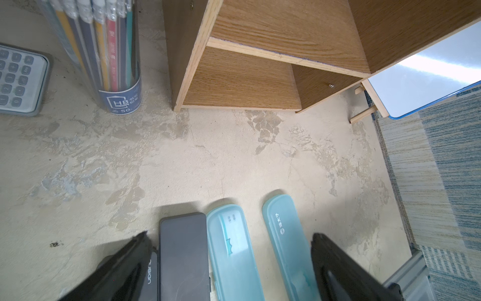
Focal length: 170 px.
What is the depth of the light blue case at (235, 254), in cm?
29.3
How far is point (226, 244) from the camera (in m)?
0.277
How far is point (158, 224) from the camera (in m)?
0.257
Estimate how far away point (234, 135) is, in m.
0.348
